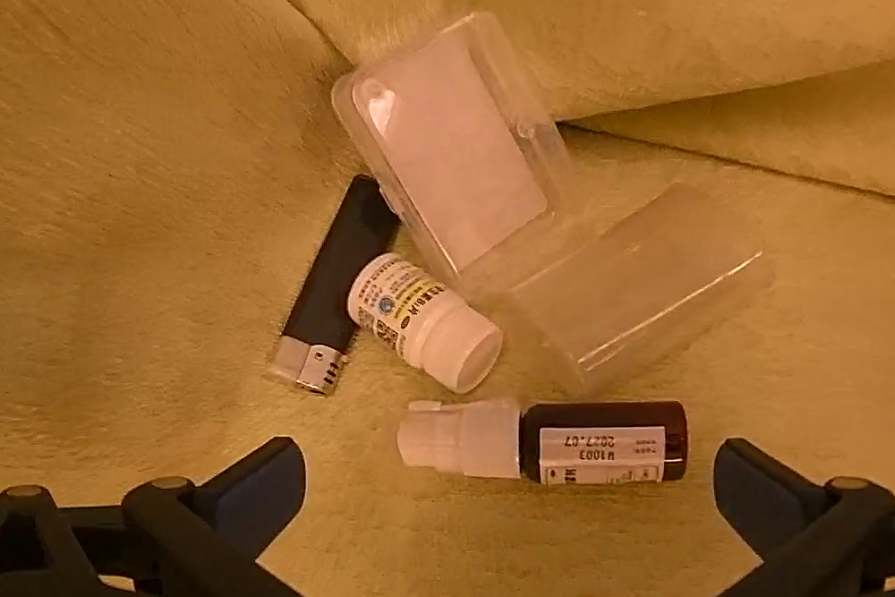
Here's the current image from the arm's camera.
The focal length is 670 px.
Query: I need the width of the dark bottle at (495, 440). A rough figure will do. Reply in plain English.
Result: The width of the dark bottle at (495, 440) is 2 centimetres.
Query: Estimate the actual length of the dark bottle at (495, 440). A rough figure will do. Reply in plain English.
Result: Measured end to end, the dark bottle at (495, 440) is approximately 9 centimetres.
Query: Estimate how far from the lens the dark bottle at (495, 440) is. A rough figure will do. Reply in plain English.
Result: The range from the camera to the dark bottle at (495, 440) is 19 centimetres.
